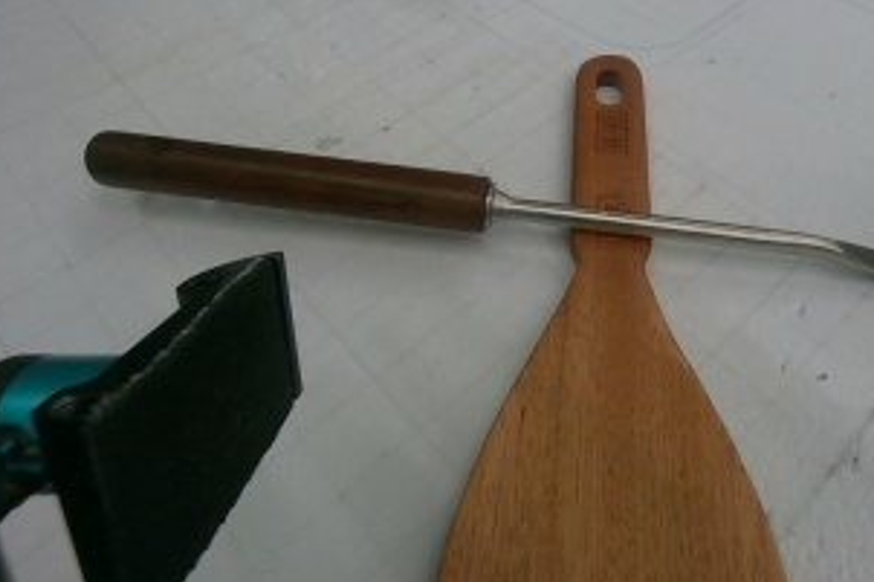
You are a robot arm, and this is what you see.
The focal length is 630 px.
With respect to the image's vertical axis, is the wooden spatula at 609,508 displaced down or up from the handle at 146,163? Down.
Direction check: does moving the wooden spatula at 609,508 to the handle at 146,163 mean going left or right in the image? Left.
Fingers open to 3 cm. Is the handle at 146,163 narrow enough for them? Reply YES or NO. YES.
